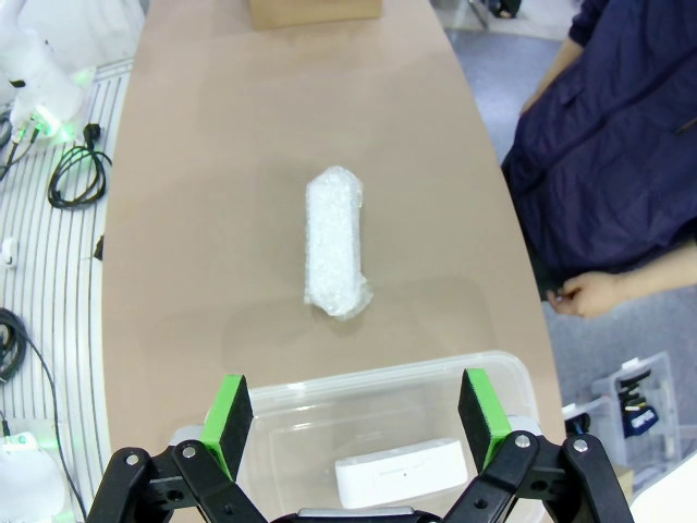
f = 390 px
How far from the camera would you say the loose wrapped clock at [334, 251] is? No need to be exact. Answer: about 43 cm
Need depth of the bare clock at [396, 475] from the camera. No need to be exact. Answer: about 36 cm
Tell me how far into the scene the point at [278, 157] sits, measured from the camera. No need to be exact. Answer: about 55 cm
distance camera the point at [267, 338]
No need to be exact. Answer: about 47 cm
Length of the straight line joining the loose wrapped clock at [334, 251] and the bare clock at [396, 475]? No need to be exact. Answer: about 24 cm
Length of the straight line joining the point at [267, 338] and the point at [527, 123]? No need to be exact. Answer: about 55 cm
